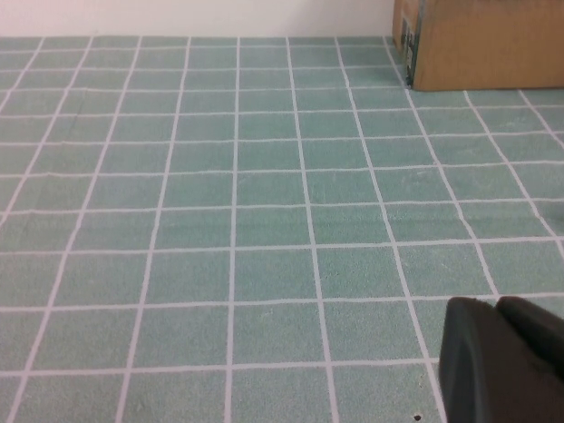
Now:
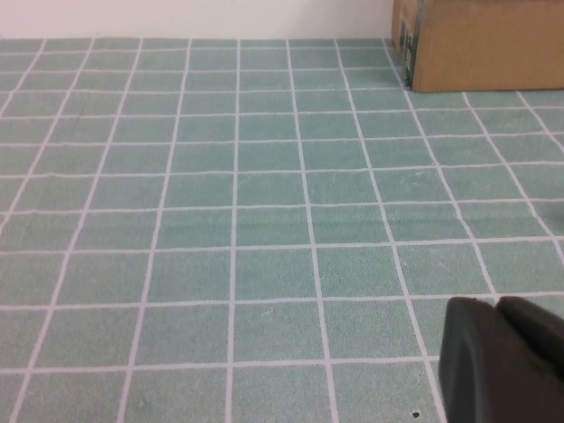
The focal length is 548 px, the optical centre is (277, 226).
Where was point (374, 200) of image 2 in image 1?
[375, 199]
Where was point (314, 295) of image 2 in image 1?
[314, 296]
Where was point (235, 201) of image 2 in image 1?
[234, 201]
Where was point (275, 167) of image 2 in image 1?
[275, 166]
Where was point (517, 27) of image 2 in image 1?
[519, 25]
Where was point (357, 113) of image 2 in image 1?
[358, 111]
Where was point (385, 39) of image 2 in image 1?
[386, 37]
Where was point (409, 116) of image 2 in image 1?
[410, 115]
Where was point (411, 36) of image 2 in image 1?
[412, 34]
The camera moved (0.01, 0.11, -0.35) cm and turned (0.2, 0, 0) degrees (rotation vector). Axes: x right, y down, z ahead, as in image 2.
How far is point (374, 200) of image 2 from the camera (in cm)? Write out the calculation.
Same point in image 1: (375, 199)
Lens distortion: small
With the camera's turn undone = (375, 199) rotated by (-0.2, 0, 0) degrees = (375, 201)
Parallax in x = 375 - 374 = 1 px, too small to triangulate
Estimated depth ~ 37.0 cm
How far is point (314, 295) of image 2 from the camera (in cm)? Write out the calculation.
Same point in image 1: (314, 296)
Lens distortion: small
With the camera's turn undone = (314, 296) rotated by (-0.2, 0, 0) degrees = (314, 298)
Parallax in y = 298 - 295 = 3 px, too small to triangulate
Estimated depth ~ 30.7 cm
